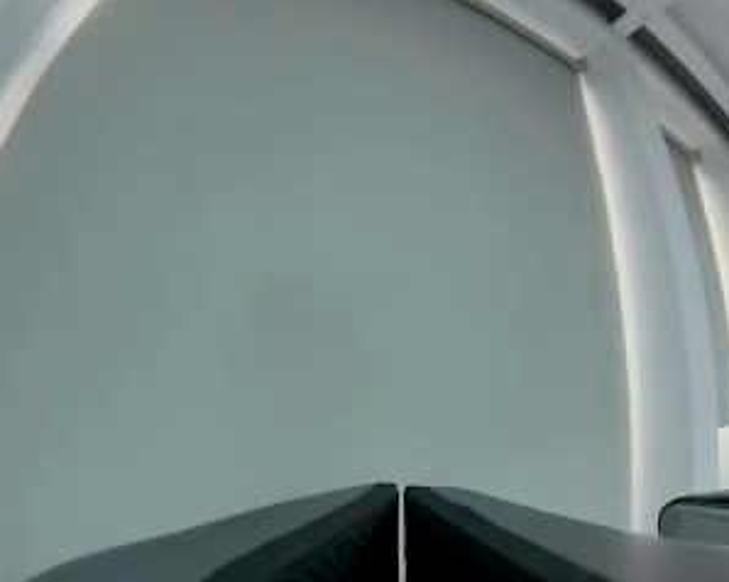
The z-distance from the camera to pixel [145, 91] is 564 millimetres.
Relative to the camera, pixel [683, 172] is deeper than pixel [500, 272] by 721 millimetres.
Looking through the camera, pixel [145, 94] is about 563 millimetres away.
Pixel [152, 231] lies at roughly 515 millimetres from the camera.
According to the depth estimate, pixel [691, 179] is 1497 millimetres from the camera.
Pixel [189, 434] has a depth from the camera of 460 millimetres.
